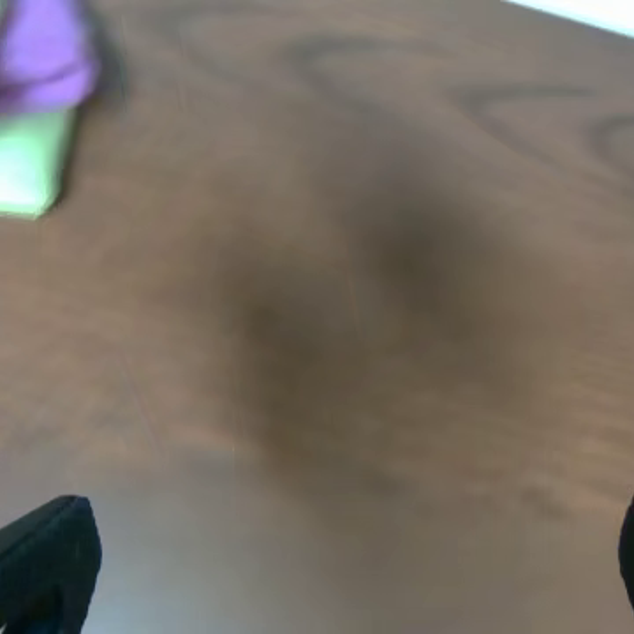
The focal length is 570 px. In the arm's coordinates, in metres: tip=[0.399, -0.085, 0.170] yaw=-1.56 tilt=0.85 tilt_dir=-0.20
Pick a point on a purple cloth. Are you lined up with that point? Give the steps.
Purple cloth: pixel (37, 78)
Going straight down, the gripper lands at: (252, 529)
Offset right in the picture ≈ -0.113 m
Offset up in the picture ≈ 0.186 m
Picture right, in the arm's axes = (cos(yaw), sin(yaw)) = (cos(-1.56), sin(-1.56)) = (0.011, -1.000)
Picture up, in the arm's axes = (-sin(yaw), cos(yaw)) = (1.000, 0.011)
Move = offset right · picture right + offset up · picture up = -0.113 · (0.011, -1.000) + 0.186 · (1.000, 0.011) = (0.185, 0.115) m
Target = tip + move = (0.399, -0.085) + (0.185, 0.115) = (0.584, 0.030) m
Length of the move = √(0.185² + 0.115²) = 0.218 m
Lined up (within 0.02 m)? 0.218 ≥ 0.02, so no
